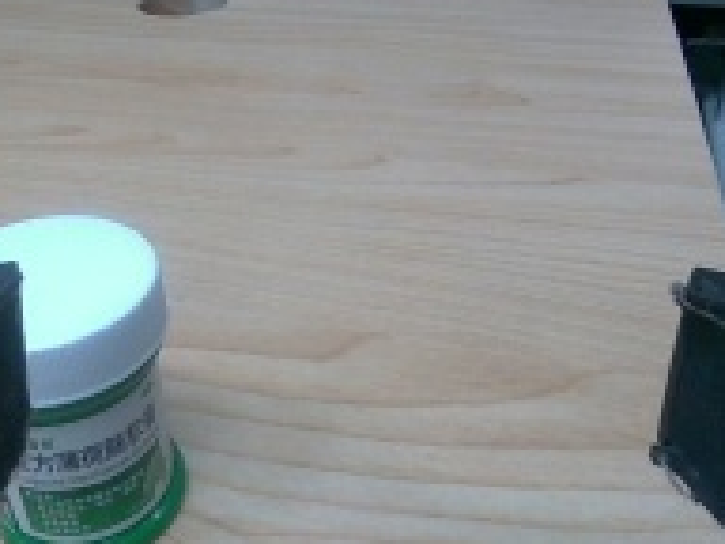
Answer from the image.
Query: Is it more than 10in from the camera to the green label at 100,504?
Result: nope
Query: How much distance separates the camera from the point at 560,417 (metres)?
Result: The point at 560,417 sits about 0.188m away.
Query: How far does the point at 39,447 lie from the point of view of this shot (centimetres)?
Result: Roughly 13.1cm.
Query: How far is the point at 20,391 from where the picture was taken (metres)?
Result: About 0.089m from the camera.
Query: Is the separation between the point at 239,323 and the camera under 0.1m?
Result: nope
